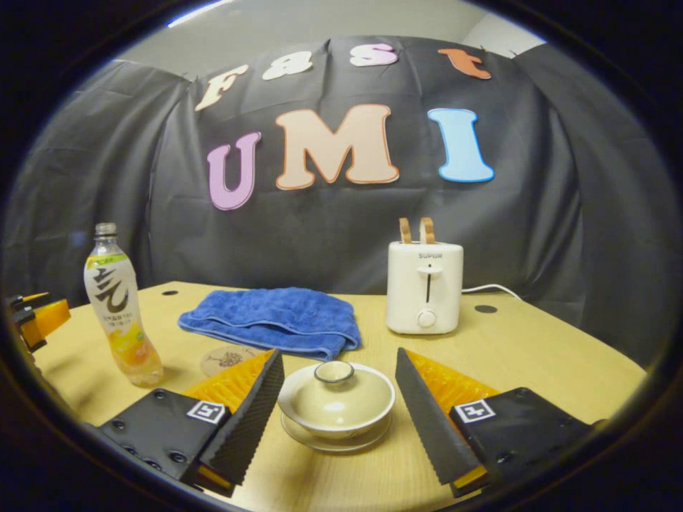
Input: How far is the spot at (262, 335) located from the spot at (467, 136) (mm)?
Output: approximately 872 mm
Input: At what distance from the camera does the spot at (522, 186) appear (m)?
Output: approximately 0.554 m
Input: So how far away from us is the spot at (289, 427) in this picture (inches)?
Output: approximately 5.5 in
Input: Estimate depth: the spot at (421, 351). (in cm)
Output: approximately 32.7 cm
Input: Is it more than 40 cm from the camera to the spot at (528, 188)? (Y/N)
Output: Y
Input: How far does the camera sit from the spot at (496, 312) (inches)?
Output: approximately 18.0 in
